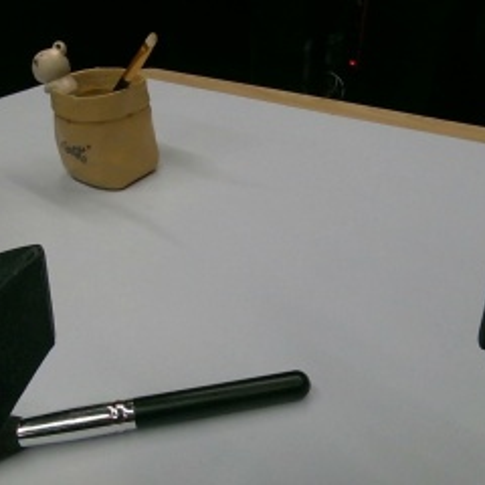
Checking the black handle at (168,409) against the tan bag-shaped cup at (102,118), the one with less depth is the black handle.
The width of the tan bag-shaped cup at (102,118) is 8 cm.
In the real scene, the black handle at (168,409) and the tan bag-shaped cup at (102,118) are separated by 22 cm, point to point.
